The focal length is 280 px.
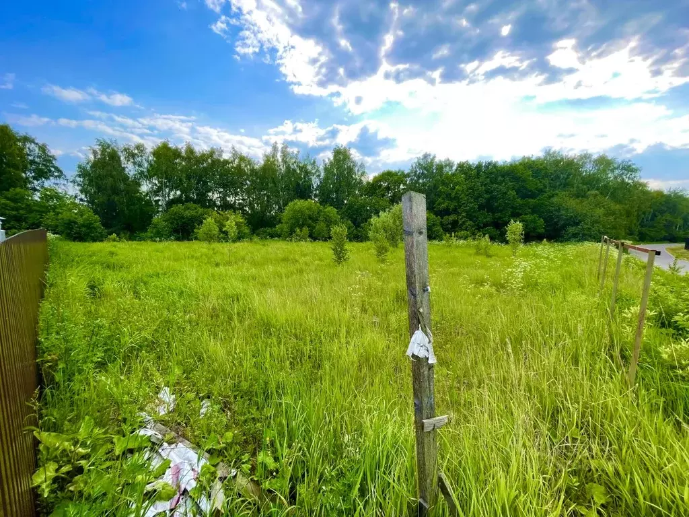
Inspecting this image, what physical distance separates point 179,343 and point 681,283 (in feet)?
23.5

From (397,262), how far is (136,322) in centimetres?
859

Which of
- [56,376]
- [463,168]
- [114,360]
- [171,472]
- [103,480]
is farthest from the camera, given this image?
[463,168]

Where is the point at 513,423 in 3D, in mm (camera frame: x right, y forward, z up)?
(1316, 2168, -1284)

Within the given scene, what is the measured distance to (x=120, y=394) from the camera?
95.0 inches

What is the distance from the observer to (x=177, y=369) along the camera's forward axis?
9.77ft

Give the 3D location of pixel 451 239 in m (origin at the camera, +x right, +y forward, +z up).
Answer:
(8.68, 22.55, 1.55)

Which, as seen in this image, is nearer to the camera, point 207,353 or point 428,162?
point 207,353

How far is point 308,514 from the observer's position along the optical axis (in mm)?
1629

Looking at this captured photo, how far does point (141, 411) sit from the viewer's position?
2.36 meters

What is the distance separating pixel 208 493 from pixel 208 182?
149 feet

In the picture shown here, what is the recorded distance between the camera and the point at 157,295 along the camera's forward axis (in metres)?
5.62

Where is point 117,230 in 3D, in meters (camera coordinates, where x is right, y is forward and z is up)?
(-28.28, 34.72, 3.48)

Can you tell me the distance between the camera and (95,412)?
2.20m

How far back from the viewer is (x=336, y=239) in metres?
10.3

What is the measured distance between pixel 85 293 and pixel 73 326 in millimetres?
2654

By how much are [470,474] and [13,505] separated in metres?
2.27

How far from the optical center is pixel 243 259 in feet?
37.6

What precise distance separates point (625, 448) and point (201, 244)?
18.8 metres

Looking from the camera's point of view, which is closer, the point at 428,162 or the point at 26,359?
the point at 26,359

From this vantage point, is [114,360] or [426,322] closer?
[426,322]

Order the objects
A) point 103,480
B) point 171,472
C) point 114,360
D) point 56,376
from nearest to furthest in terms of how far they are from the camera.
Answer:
point 103,480 → point 171,472 → point 56,376 → point 114,360

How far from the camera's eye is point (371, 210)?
4016cm
